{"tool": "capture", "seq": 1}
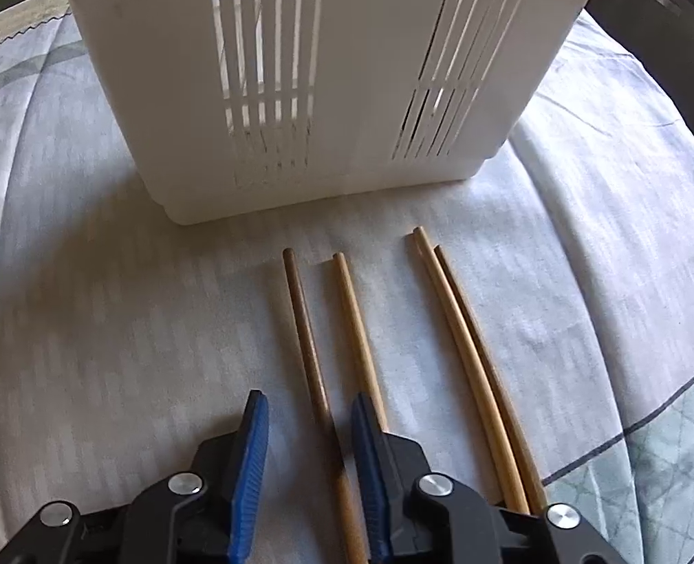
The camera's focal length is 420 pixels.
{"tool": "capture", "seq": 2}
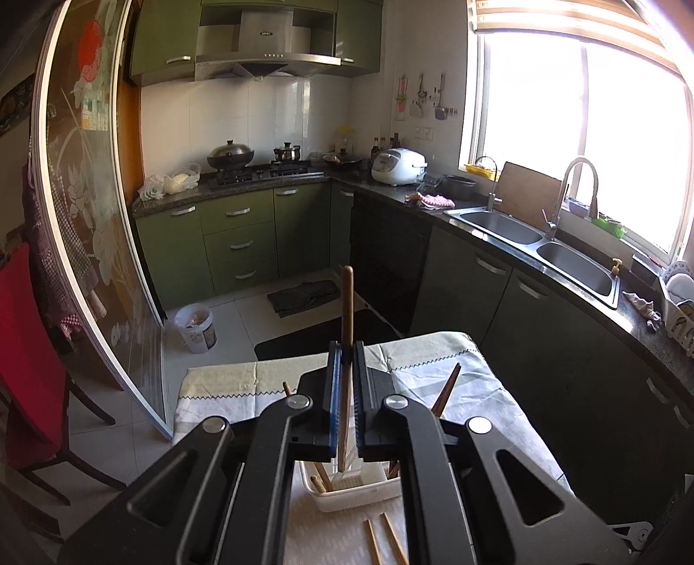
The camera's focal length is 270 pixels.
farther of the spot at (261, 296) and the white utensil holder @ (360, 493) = the spot at (261, 296)
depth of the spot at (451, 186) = 131.7 centimeters
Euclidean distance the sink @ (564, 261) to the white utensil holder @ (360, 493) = 118.5 centimeters
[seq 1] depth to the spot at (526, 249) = 16.5 centimeters
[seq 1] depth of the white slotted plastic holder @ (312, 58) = 9.3 centimeters
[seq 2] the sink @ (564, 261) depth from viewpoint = 85.9 centimeters
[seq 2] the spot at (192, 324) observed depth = 138.0 centimeters
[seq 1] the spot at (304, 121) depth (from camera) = 11.5 centimeters
